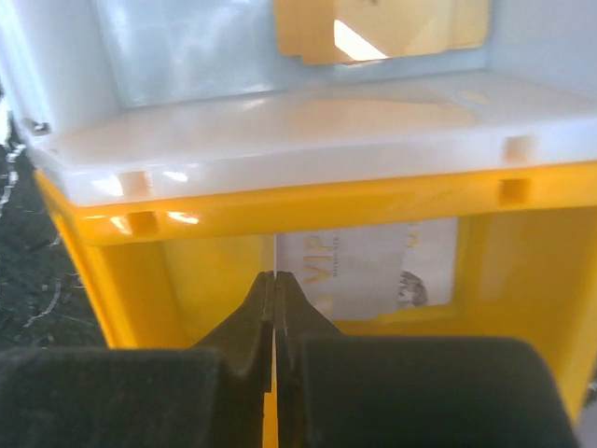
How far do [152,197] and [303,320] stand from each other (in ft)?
0.151

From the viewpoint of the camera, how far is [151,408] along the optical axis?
0.097 feet

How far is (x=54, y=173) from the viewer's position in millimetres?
103

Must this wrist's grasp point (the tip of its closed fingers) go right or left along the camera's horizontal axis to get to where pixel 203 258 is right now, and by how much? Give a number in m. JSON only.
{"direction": "left", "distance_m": 0.031}

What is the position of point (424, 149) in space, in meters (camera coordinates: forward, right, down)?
(0.094, 0.029, -0.017)

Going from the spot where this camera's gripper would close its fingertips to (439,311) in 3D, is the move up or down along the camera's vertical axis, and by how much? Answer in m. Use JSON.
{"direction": "down", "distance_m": 0.025}

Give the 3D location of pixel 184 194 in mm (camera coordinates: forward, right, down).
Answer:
(95, -27, -7)

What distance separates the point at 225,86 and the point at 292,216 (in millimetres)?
83

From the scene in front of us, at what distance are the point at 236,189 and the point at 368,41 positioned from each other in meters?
0.088

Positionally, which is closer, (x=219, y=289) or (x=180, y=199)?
(x=180, y=199)

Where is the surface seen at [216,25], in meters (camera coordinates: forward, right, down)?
(0.147, -0.030, -0.073)

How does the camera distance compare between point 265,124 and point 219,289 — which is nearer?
point 265,124

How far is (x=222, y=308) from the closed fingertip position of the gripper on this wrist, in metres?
0.066

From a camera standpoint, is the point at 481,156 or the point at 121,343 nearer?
the point at 481,156

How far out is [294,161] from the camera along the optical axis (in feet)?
0.308

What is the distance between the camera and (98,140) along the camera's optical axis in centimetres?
11.6

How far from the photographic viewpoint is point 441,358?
0.033 m

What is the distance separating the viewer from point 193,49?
0.151 meters

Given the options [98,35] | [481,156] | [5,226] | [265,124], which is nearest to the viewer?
[481,156]

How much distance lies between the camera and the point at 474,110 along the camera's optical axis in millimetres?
107

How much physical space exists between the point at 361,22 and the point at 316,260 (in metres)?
0.101

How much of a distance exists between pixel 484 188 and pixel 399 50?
3.05 inches

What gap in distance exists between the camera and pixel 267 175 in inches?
3.72

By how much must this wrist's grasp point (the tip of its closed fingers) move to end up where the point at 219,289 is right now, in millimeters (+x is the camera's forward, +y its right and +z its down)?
(51, -25, 14)

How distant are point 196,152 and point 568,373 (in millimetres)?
129

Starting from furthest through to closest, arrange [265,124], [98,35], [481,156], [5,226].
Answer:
1. [5,226]
2. [98,35]
3. [265,124]
4. [481,156]

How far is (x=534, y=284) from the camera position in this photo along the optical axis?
0.138 m
